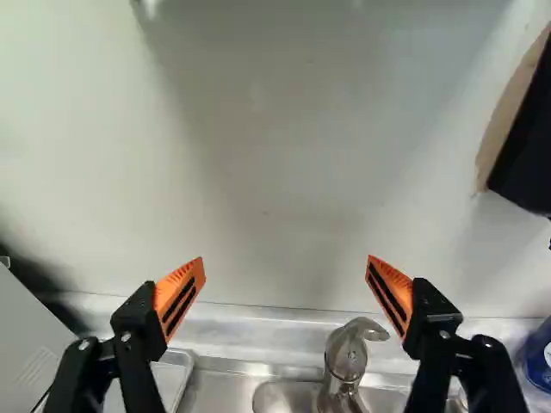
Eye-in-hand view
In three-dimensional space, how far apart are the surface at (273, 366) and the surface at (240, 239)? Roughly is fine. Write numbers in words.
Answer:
two hundred sixty-three millimetres
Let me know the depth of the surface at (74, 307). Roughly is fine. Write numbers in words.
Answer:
four hundred six millimetres
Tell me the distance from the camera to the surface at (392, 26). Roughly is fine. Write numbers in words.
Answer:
one hundred sixty-one millimetres
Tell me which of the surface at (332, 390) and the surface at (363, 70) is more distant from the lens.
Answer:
the surface at (332, 390)
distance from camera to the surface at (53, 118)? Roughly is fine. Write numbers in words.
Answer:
two hundred twenty-seven millimetres
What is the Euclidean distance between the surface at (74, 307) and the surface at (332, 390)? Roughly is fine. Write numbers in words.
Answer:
five hundred six millimetres
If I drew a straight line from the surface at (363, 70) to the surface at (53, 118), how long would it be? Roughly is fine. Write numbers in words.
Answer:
three hundred thirty-seven millimetres
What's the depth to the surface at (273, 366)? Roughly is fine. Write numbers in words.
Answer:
three hundred eighty-four millimetres
